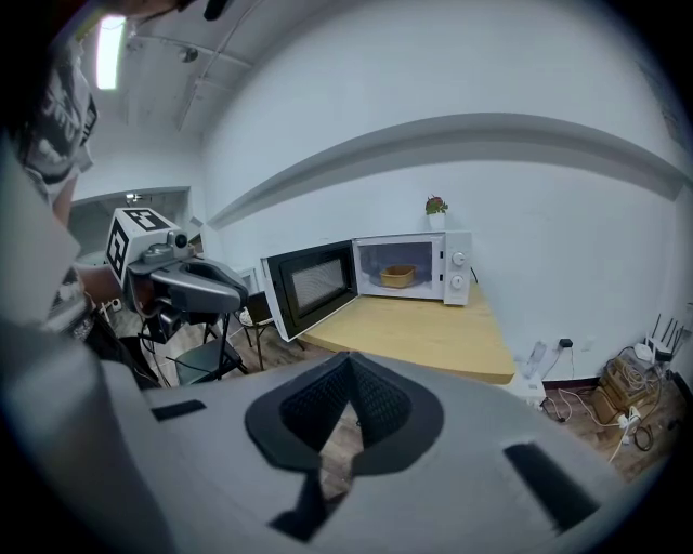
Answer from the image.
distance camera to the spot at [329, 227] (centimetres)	108.2
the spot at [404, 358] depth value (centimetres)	34.0
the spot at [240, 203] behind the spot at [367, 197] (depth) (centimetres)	66.4
